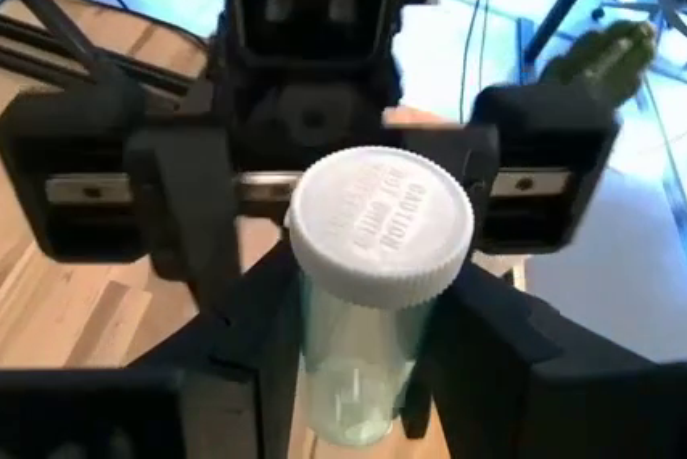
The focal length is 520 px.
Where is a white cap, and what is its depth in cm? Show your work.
Location: (378, 210)
Edge pixels: (289, 207), (467, 247)
Apparent span = √((467 − 289)² + (247 − 207)²) = 182 px
Actual span ≈ 2.6 cm
Depth = focal length × actual span / apparent span = 520 × 2.6 / 182 = 7.4 cm
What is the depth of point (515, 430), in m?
0.06
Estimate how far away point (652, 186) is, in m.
2.29
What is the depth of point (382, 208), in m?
0.08
